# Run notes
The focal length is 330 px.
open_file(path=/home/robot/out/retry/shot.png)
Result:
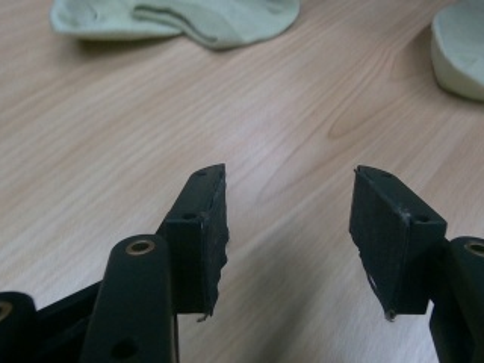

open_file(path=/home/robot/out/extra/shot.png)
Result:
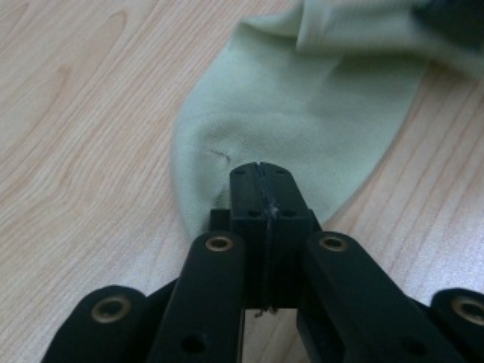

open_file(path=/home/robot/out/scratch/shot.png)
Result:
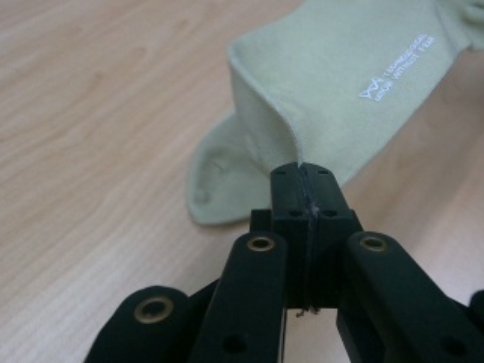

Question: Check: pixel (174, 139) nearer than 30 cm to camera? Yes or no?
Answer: Yes.

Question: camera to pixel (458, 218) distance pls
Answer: About 19 cm.

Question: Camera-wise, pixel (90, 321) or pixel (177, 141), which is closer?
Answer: Pixel (90, 321).

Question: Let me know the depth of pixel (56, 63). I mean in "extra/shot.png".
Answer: About 16 cm.

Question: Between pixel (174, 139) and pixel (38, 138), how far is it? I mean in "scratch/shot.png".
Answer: About 9 cm.

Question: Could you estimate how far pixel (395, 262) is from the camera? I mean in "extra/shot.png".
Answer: About 10 cm.

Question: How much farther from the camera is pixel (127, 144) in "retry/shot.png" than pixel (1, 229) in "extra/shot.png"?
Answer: 3 cm.

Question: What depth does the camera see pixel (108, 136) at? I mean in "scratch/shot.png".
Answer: About 23 cm.

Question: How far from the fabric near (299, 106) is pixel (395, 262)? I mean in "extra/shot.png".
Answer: About 6 cm.

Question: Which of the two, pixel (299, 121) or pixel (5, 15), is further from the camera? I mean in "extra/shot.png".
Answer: Pixel (5, 15).

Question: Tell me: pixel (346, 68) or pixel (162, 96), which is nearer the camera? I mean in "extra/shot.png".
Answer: Pixel (346, 68).

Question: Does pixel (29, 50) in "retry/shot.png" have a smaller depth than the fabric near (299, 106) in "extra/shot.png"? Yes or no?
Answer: No.

